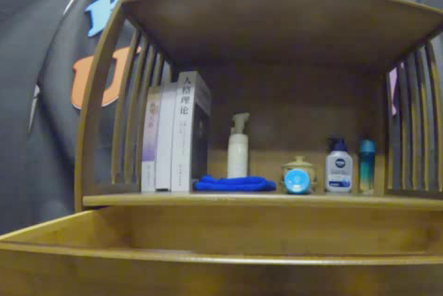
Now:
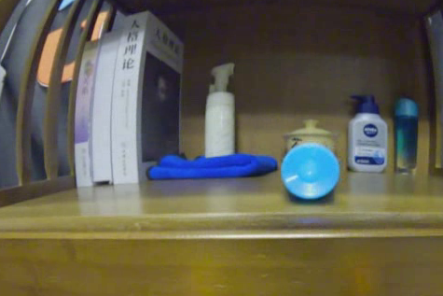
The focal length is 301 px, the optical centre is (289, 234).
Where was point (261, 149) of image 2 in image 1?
[265, 175]
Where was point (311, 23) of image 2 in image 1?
[302, 82]
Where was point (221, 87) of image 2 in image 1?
[239, 130]
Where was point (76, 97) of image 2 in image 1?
[143, 128]
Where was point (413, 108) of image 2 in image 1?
[372, 146]
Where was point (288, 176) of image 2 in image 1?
[287, 183]
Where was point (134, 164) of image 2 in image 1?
[187, 179]
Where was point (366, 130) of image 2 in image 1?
[337, 163]
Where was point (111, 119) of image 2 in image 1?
[171, 147]
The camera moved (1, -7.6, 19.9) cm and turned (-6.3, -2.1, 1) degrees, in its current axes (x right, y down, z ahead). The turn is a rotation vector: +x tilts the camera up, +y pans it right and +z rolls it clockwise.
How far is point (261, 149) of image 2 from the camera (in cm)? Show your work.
Same point in image 1: (265, 175)
Lens distortion: too large to triangulate
Depth by eye ≈ 45.7 cm
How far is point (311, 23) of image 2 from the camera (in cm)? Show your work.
Same point in image 1: (302, 82)
Lens distortion: too large to triangulate
Depth by eye ≈ 38.5 cm
